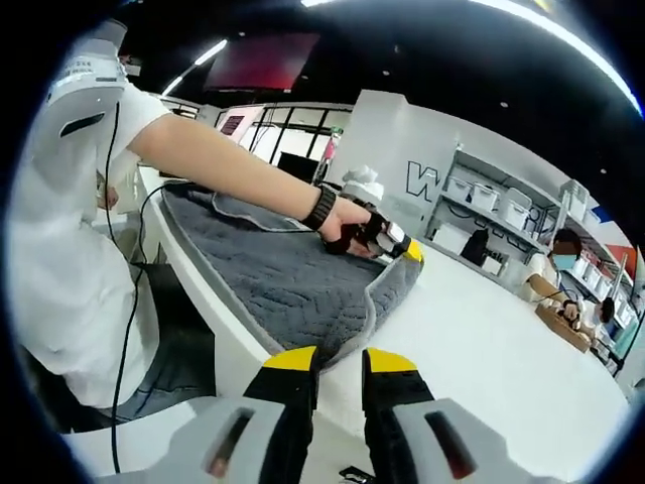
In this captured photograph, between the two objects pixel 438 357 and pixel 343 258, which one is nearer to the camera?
pixel 438 357

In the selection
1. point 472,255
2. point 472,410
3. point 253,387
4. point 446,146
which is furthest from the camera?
point 446,146

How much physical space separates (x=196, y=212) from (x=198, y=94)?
676.5 centimetres

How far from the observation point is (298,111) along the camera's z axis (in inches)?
159.74

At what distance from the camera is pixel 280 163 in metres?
3.997

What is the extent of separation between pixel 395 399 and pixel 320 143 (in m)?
4.432

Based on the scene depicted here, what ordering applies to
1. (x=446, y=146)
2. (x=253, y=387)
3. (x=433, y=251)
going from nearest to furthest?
(x=253, y=387), (x=433, y=251), (x=446, y=146)

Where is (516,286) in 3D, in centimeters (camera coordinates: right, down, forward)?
(147.0, 27.6, 123.3)

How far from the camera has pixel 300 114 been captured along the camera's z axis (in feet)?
13.253

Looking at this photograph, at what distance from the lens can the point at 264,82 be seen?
649 mm

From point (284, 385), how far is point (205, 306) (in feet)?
0.397

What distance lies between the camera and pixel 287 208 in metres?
0.263

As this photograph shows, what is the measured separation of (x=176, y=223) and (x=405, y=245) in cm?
34.1

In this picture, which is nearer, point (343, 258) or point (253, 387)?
point (253, 387)

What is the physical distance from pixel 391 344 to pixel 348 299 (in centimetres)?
6.6

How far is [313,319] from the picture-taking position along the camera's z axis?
0.567 feet

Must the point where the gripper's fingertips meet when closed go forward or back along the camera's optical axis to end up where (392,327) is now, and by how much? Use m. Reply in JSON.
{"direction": "forward", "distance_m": 0.083}

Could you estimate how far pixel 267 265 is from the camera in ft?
0.737

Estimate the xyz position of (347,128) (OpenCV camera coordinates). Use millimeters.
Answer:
(192, -1871, 2813)

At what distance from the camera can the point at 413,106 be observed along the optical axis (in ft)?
8.114

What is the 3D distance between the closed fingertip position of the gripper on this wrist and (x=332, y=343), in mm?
30

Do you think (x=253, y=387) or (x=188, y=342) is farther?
(x=188, y=342)

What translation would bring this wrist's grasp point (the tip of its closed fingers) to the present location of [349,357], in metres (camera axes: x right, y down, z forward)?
(0.000, 0.024, 0.019)

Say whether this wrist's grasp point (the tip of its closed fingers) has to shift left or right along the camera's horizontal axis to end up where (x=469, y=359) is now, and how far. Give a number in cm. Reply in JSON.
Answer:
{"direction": "right", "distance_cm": 14.4}

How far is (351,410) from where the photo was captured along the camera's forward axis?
0.100 m

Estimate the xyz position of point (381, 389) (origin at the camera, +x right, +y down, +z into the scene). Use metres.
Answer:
(0.019, 0.055, 0.071)

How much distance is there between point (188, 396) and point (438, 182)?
303.6 centimetres
